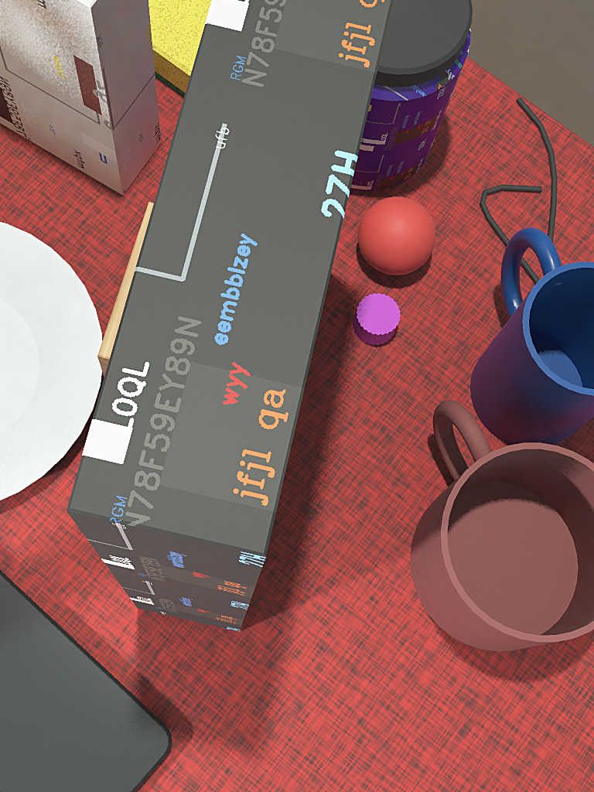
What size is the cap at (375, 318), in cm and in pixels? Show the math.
Real size ≈ 2.8 cm
Opposite edges: (366, 343), (385, 295)
Size in pixels = sqrt((385 - 366)^2 + (343 - 295)^2) = 52 px
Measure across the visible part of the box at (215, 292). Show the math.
Real size ≈ 5.3 cm
Opposite edges: (134, 274), (320, 317)
Size in pixels = sqrt((320 - 134)^2 + (317 - 274)^2) = 191 px
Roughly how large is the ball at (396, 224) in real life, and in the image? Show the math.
Real size ≈ 4.2 cm
Opposite edges: (396, 196), (396, 274)
Size in pixels = 274 - 196 = 78 px
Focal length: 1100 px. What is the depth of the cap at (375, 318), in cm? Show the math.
Depth = focal length * real size / size in pixels = 1100 * 2.8 / 52 = 59.2 cm
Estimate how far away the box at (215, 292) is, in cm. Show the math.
Depth = focal length * real size / size in pixels = 1100 * 5.3 / 191 = 30.5 cm
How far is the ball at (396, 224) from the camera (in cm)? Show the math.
Depth = focal length * real size / size in pixels = 1100 * 4.2 / 78 = 59.2 cm
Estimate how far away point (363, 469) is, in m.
0.592
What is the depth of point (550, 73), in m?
1.120
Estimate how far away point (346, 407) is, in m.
0.601
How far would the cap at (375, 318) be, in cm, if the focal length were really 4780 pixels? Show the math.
Depth = focal length * real size / size in pixels = 4780 * 2.8 / 52 = 257.4 cm
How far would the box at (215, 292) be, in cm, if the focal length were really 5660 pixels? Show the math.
Depth = focal length * real size / size in pixels = 5660 * 5.3 / 191 = 157.1 cm
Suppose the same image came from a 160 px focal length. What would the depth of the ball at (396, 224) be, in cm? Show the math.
Depth = focal length * real size / size in pixels = 160 * 4.2 / 78 = 8.6 cm
